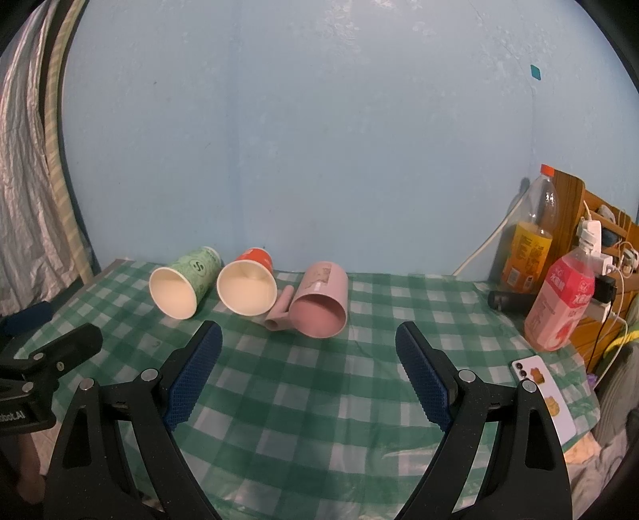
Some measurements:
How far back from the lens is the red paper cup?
about 372 millimeters
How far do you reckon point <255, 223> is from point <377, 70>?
about 333 millimeters
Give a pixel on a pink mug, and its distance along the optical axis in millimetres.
<320, 302>, 346 millimeters
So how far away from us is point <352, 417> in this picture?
about 210 millimeters
